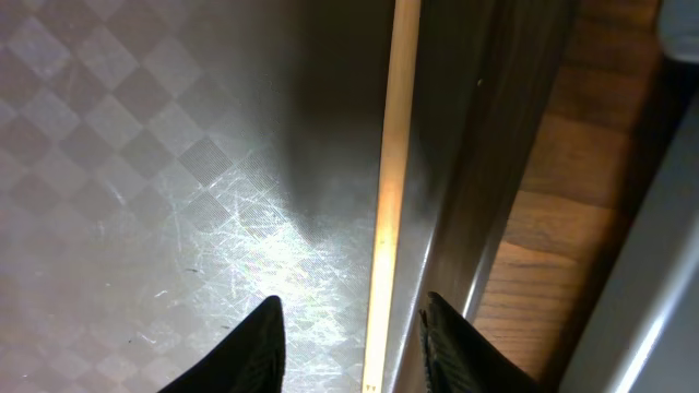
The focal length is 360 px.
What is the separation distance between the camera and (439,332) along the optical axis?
7.5cm

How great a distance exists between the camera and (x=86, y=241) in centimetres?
11.7

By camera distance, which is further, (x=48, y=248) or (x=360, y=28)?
(x=48, y=248)

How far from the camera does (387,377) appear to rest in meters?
0.14

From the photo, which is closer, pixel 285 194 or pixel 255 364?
pixel 255 364

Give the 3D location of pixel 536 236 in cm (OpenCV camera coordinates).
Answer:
(6.4, 1.4, 11.9)

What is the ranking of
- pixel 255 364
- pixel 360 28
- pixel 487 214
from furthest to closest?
1. pixel 487 214
2. pixel 360 28
3. pixel 255 364

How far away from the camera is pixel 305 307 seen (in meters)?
0.13

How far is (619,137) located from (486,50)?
5.1 cm

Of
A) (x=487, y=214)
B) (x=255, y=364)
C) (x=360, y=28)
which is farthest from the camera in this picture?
(x=487, y=214)

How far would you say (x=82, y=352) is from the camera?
134 mm

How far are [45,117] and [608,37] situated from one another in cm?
16.3

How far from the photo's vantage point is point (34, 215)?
0.11 meters

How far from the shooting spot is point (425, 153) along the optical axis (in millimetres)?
108

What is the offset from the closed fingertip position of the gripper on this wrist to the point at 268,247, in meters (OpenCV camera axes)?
(-0.026, -0.017, 0.024)

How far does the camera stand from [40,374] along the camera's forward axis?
13.8cm

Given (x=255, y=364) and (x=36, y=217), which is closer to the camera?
(x=255, y=364)

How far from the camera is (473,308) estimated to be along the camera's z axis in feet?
0.42

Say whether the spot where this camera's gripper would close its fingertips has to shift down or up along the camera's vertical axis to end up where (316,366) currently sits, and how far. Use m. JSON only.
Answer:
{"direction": "down", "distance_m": 0.032}

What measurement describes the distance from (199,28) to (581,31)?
4.12 inches

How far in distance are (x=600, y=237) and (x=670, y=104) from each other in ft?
0.15

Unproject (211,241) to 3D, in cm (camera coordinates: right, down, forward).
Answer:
(-4.5, 1.6, 11.8)

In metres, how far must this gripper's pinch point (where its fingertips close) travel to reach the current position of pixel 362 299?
0.03

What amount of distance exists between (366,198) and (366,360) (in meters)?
0.07

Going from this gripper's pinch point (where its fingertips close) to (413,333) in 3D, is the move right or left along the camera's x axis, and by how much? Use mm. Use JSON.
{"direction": "right", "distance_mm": 25}

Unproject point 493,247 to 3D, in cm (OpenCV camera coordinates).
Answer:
(5.0, 1.8, 12.0)
